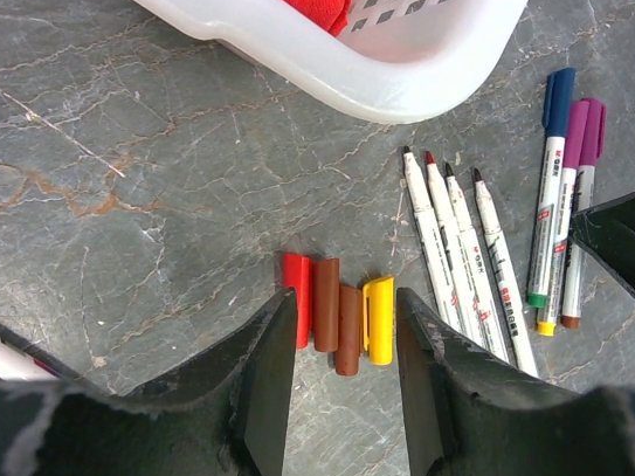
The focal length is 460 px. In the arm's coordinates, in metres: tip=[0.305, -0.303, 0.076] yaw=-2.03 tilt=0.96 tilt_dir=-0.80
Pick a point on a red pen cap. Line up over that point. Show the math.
Red pen cap: at (296, 266)
Going straight down, the gripper lands at: (292, 283)
Offset right in the image ≈ 0.002 m
Offset up in the image ≈ 0.008 m
Image right, in the arm's axes = (cos(yaw), sin(yaw)) = (cos(-2.03), sin(-2.03)) = (-0.443, -0.896)
Image up, in the arm's axes = (-sin(yaw), cos(yaw)) = (0.896, -0.443)
Move = offset right × image right + offset up × image up = 0.002 × (-0.443, -0.896) + 0.008 × (0.896, -0.443) = (0.006, -0.005) m
New position = tip + move = (0.305, -0.303) + (0.006, -0.005) = (0.311, -0.308) m
Length of the move = √(0.006² + (-0.005)²) = 0.008 m
Lined up already (within 0.02 m)? 0.008 < 0.02, so yes
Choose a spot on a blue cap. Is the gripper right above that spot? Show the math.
Blue cap: at (559, 92)
Going straight down, the gripper lands at: (292, 283)
Offset right in the image ≈ 0.161 m
Offset up in the image ≈ 0.103 m
Image right, in the arm's axes = (cos(yaw), sin(yaw)) = (cos(-2.03), sin(-2.03)) = (-0.443, -0.896)
Image up, in the arm's axes = (-sin(yaw), cos(yaw)) = (0.896, -0.443)
Move = offset right × image right + offset up × image up = 0.161 × (-0.443, -0.896) + 0.103 × (0.896, -0.443) = (0.021, -0.190) m
New position = tip + move = (0.305, -0.303) + (0.021, -0.190) = (0.326, -0.493) m
Length of the move = √(0.021² + (-0.190)²) = 0.191 m
Lined up (within 0.02 m)? 0.191 ≥ 0.02, so no
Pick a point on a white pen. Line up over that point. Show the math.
White pen: at (506, 285)
Going straight down, the gripper lands at: (292, 283)
Offset right in the image ≈ 0.128 m
Offset up in the image ≈ -0.008 m
Image right, in the arm's axes = (cos(yaw), sin(yaw)) = (cos(-2.03), sin(-2.03)) = (-0.443, -0.896)
Image up, in the arm's axes = (-sin(yaw), cos(yaw)) = (0.896, -0.443)
Move = offset right × image right + offset up × image up = 0.128 × (-0.443, -0.896) + (-0.008) × (0.896, -0.443) = (-0.064, -0.111) m
New position = tip + move = (0.305, -0.303) + (-0.064, -0.111) = (0.241, -0.414) m
Length of the move = √((-0.064)² + (-0.111)²) = 0.128 m
Lined up already (within 0.02 m)? 0.128 ≥ 0.02, so no
